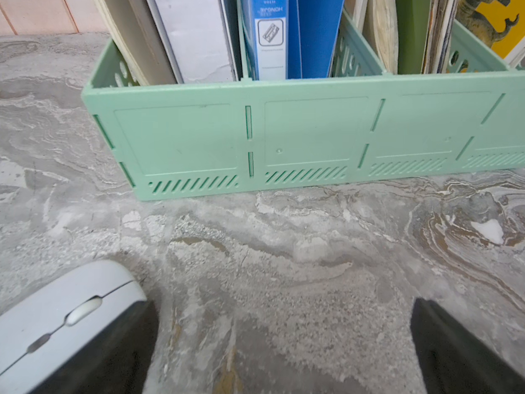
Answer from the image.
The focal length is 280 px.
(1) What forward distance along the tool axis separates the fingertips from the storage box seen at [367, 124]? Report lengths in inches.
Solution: 4.0 in.
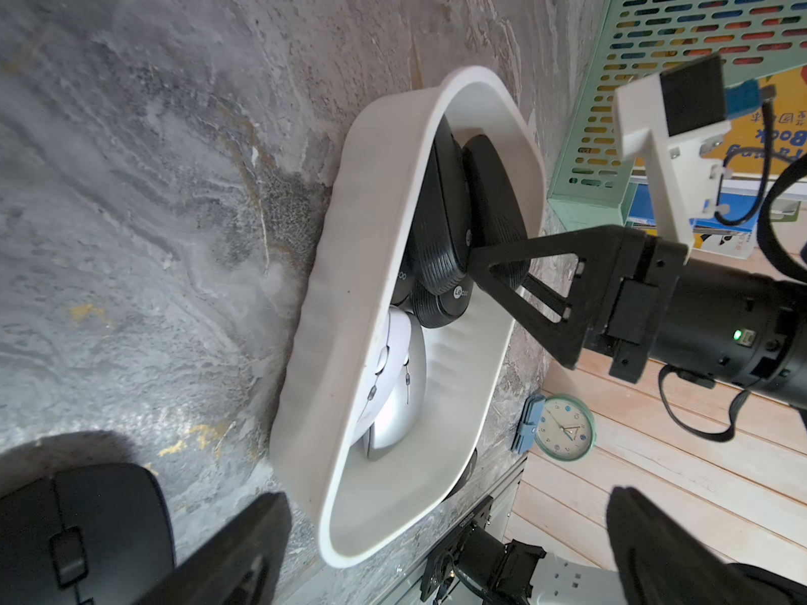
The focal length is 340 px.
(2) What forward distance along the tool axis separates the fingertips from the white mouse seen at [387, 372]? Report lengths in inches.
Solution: 3.5 in.
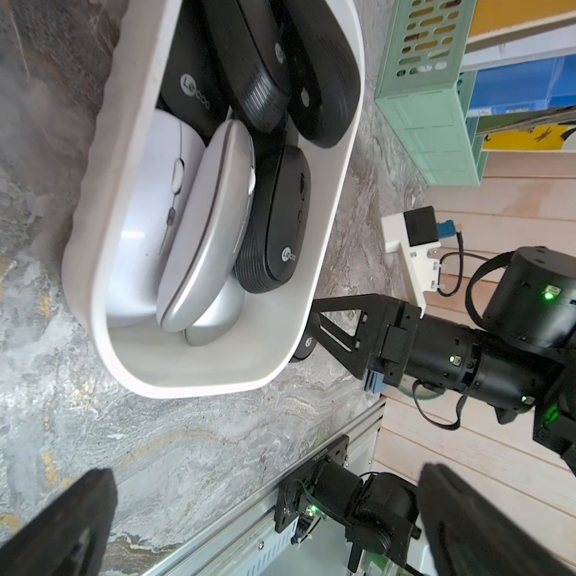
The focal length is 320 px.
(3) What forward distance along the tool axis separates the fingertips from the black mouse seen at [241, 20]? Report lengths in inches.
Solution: 5.3 in.
